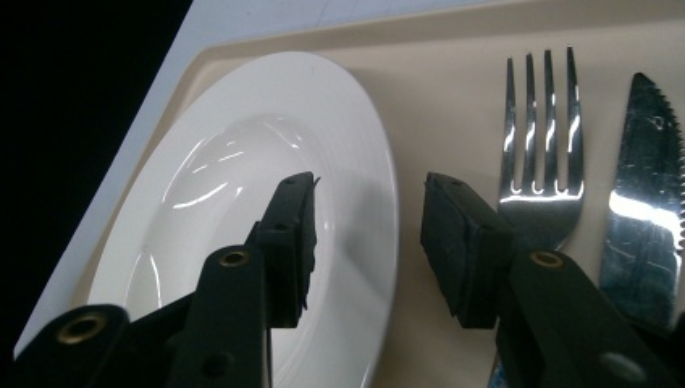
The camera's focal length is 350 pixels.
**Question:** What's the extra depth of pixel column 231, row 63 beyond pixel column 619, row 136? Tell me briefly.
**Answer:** Something like 185 mm.

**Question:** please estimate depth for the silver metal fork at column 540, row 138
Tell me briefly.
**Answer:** The camera is 118 mm from the silver metal fork at column 540, row 138.

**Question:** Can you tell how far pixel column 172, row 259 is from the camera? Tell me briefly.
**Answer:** I'd estimate 208 mm.

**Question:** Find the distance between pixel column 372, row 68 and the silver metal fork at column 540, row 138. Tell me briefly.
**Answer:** roughly 93 mm

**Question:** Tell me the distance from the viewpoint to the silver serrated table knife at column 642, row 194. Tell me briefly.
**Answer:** Maybe 94 mm.

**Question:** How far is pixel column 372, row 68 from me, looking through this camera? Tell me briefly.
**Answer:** About 181 mm.

